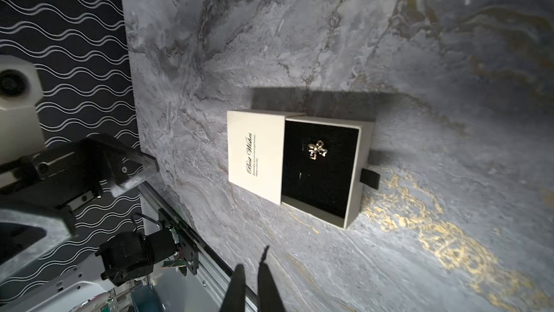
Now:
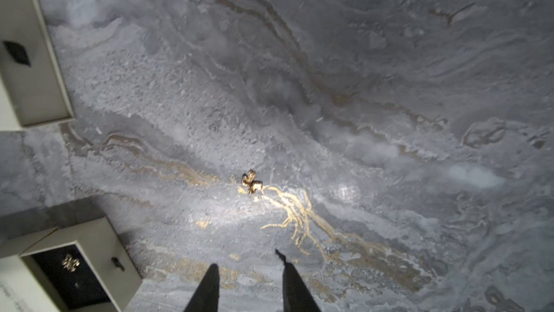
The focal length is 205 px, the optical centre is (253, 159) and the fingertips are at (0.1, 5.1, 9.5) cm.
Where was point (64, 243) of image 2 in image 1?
[342, 124]
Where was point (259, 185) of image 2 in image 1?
out of view
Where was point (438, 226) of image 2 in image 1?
out of view
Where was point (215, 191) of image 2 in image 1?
out of view
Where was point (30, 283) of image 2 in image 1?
[278, 148]
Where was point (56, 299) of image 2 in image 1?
[284, 175]
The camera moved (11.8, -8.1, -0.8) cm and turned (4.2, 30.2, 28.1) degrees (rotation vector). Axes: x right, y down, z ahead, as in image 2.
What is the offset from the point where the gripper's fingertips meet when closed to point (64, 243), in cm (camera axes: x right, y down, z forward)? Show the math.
In image 1: (342, 124)
Lens distortion: small
With the camera's turn undone = (342, 124) rotated by (-4.2, -30.2, -28.1) degrees = (211, 131)
Parallax in x = 211 − 64 = 147 px
Pixels from centre = 211 − 253 = -42 px
Depth = (focal length × move right − pixels from centre × move ahead) ÷ parallax = (205 × 11.8 − (-42) × (-0.8)) ÷ 147 = (2419 − 33.6) ÷ 147 = 2385.4 ÷ 147 = 16.2 cm
Right of the camera ≈ -14.9 cm
Down from the camera ≈ 6.3 cm
Offset = (right, down, depth) − fingertips = (-14.9, 6.3, 16.2) − (0.1, 5.1, 9.5) = (-15.0, 1.2, 6.7) cm
If I closed now, would that point be between the fingertips? no
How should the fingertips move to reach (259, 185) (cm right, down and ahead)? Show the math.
In image 1: out of view, so can't triangulate
Estimated depth ≈ 15.6 cm
Right of the camera = (x − centre x) × depth ÷ focal length = (259 − 253) × 15.6 ÷ 205 = 0.5 cm
Down from the camera = (y − centre y) × depth ÷ focal length = (185 − 159) × 15.6 ÷ 205 = 2.0 cm
Offset = (right, down, depth) − fingertips = (0.5, 2.0, 15.6) − (0.1, 5.1, 9.5) = (0.4, -3.1, 6.1) cm
If I closed now, would that point be between the fingertips? no
